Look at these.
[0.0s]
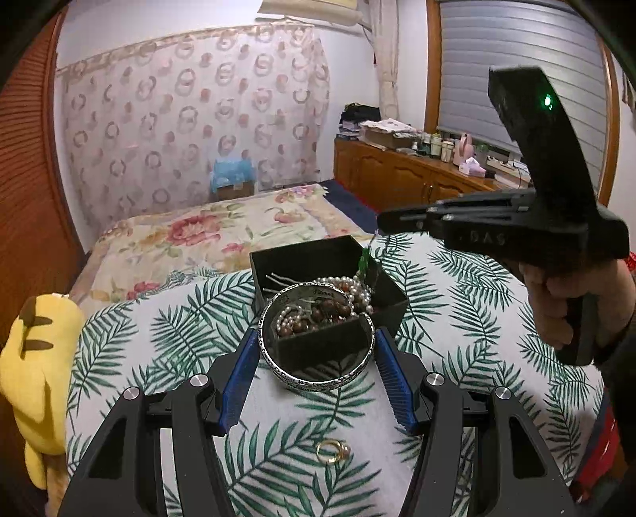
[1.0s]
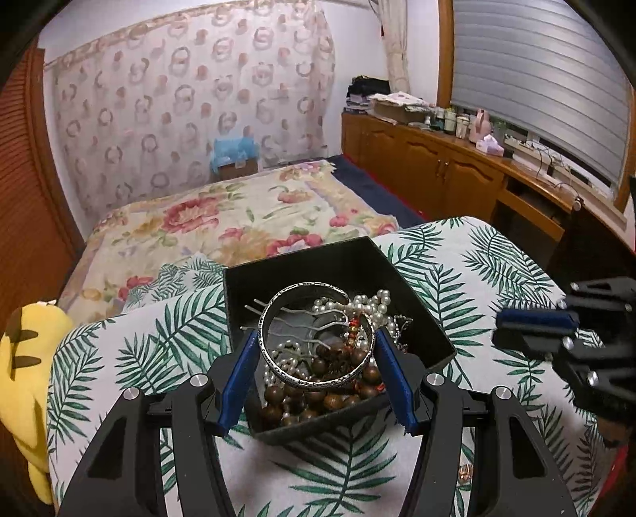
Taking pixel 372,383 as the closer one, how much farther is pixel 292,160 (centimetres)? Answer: 178.3 cm
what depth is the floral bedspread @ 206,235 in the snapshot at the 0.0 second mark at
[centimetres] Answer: 99.3 cm
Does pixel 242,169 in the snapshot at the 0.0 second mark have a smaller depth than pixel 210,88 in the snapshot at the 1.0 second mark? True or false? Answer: False
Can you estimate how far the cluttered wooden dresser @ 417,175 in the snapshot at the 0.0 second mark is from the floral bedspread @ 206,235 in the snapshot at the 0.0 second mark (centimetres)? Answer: 130.3 cm
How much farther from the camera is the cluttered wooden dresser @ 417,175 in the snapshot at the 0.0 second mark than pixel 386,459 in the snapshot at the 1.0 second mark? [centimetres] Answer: 129.3 cm
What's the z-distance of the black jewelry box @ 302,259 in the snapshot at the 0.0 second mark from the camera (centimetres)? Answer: 29.2 cm
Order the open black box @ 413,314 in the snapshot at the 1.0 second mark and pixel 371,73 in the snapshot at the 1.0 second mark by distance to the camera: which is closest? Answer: The open black box @ 413,314 in the snapshot at the 1.0 second mark
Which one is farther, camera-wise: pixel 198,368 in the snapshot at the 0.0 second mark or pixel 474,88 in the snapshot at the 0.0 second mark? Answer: Pixel 474,88 in the snapshot at the 0.0 second mark
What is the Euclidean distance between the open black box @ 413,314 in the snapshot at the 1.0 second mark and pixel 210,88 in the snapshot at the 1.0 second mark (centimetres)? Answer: 197.7 cm
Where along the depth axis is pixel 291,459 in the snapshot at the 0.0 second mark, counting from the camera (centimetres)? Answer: 14.8 cm
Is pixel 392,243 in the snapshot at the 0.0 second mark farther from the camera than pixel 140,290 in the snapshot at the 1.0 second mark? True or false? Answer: False
